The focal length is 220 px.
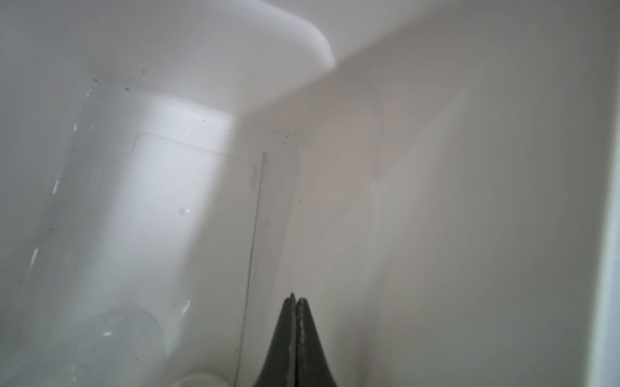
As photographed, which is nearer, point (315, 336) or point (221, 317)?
point (315, 336)

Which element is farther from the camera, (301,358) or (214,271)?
(214,271)

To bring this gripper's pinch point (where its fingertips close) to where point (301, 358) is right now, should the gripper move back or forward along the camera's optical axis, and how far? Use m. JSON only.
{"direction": "back", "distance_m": 0.032}

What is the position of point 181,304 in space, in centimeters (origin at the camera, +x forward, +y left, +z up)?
(18.1, 9.6, -9.2)

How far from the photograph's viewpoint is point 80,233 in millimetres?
158

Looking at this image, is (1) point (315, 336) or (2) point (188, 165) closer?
(1) point (315, 336)

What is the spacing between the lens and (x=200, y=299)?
0.183m

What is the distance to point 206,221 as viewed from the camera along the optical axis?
0.606 feet

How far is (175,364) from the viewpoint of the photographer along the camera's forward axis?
179 millimetres

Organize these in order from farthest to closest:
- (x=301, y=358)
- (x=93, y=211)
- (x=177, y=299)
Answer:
(x=177, y=299)
(x=93, y=211)
(x=301, y=358)

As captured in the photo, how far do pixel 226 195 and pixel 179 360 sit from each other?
0.435ft

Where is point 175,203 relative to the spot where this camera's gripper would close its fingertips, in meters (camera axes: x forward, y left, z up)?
(0.087, 0.101, 0.038)

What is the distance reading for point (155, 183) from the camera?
178mm

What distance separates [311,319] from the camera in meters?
0.077

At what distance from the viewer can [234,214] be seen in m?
0.187

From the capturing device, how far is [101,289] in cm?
16.9

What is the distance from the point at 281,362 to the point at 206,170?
0.505 ft

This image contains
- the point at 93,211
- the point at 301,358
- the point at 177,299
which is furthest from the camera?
the point at 177,299

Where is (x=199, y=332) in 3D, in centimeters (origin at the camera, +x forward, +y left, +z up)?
(18.2, 8.2, -11.5)

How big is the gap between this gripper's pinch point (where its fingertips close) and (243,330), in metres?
0.122

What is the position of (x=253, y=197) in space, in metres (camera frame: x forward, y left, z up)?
(0.188, 0.038, -0.009)

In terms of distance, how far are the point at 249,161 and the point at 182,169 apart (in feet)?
0.180

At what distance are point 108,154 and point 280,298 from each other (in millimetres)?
168

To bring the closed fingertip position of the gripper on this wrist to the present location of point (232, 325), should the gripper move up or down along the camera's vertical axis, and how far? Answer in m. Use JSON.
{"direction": "down", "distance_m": 0.060}

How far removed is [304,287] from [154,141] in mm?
159

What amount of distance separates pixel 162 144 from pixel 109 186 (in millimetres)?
47

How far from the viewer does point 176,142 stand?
17.8 cm
